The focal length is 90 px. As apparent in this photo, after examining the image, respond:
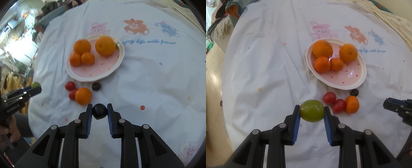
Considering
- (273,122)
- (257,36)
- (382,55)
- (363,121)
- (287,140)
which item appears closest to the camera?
(287,140)

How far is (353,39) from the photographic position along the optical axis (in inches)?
12.71

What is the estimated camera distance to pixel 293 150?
14.9 cm

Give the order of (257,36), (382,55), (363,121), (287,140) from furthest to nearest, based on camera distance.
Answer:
(382,55) → (257,36) → (363,121) → (287,140)

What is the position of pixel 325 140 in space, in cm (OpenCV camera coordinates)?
(3.6, 12.2, 16.9)

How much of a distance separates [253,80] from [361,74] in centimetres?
30.6

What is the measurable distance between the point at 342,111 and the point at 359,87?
0.325 ft

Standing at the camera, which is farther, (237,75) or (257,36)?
(257,36)

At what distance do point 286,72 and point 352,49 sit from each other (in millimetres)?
202

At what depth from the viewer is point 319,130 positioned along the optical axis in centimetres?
18.1

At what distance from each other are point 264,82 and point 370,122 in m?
0.30

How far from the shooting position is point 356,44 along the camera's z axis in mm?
312

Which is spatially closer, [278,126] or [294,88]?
[278,126]

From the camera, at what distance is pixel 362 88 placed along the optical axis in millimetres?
238

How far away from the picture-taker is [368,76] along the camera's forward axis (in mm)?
254

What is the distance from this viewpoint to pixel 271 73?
0.704 ft

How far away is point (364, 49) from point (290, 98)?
344 mm

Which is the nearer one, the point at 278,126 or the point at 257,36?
the point at 278,126

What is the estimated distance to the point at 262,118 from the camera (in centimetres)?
17.1

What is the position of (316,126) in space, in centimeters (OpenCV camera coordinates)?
(1.6, 9.5, 18.5)

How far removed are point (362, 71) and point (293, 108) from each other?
23.1cm

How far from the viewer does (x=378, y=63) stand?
0.28 meters

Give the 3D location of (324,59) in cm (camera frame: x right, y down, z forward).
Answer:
(3.9, -6.3, 22.4)
